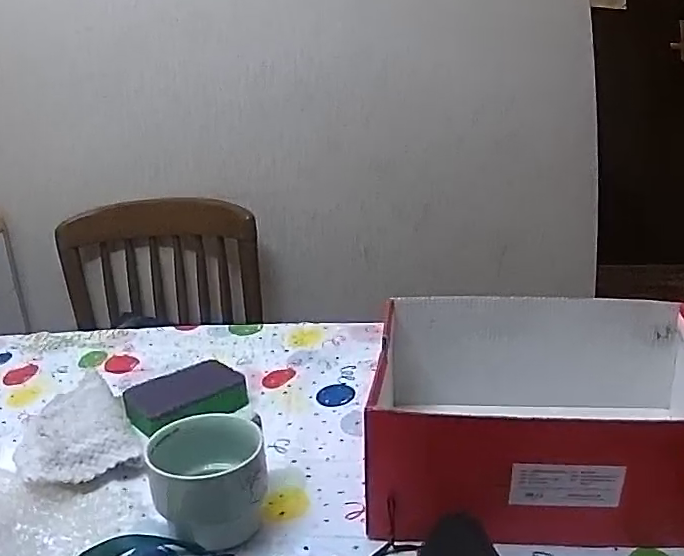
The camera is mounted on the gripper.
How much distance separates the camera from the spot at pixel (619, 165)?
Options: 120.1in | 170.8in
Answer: 120.1in
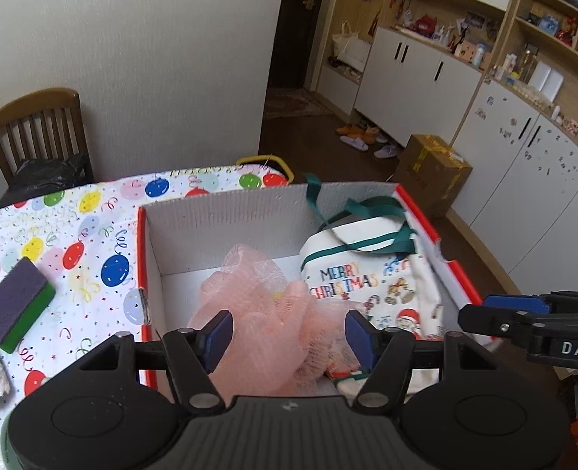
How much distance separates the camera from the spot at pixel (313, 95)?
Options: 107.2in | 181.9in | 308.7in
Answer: 107.2in
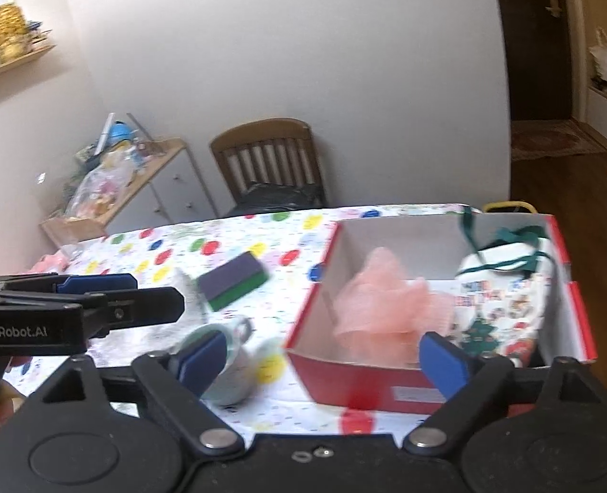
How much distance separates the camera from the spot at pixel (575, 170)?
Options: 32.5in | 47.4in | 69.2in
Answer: 69.2in
